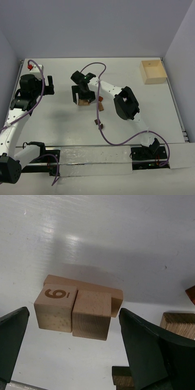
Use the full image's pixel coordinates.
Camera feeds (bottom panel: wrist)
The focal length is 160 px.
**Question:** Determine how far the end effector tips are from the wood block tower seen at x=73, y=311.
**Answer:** 1 in.

